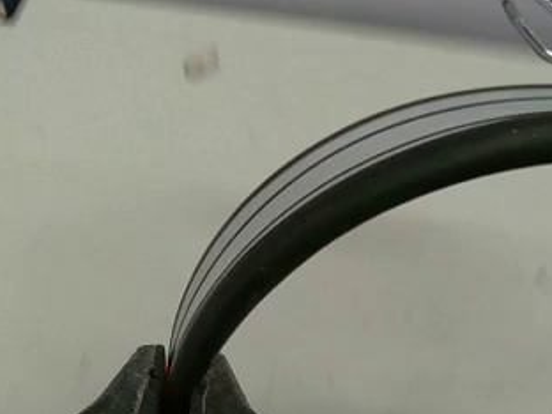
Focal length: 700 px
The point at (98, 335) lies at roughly 40.2cm from the camera.
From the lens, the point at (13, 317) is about 40.7cm away.
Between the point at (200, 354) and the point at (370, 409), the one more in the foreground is the point at (200, 354).
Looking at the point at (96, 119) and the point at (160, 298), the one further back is the point at (96, 119).
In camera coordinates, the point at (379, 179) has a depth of 10.5cm.
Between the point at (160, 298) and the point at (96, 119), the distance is 14.7cm.
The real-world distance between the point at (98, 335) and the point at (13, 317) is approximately 5.6cm.
